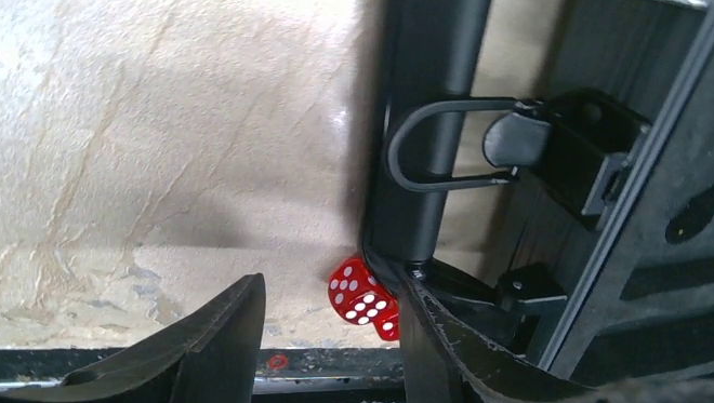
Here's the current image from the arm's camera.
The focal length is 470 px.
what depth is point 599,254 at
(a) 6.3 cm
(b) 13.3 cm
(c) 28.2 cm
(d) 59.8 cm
b
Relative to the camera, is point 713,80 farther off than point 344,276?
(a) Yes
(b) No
b
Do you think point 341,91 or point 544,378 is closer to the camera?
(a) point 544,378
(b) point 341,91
a
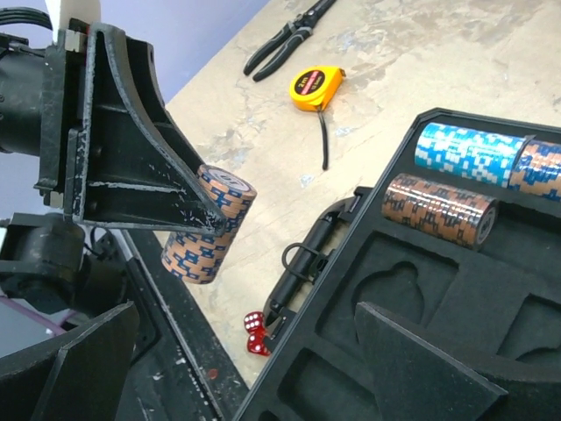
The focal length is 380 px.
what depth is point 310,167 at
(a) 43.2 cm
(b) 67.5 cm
a
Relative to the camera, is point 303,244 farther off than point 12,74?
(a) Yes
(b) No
a
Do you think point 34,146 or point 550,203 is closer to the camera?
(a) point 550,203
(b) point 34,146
b
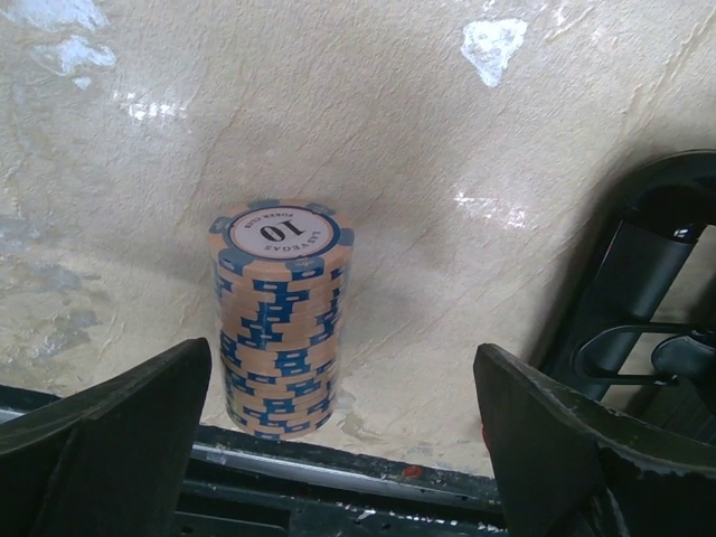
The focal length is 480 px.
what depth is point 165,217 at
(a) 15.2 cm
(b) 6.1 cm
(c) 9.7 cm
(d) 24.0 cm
a
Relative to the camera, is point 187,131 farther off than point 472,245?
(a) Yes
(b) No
b
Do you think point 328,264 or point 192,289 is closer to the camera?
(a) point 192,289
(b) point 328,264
b
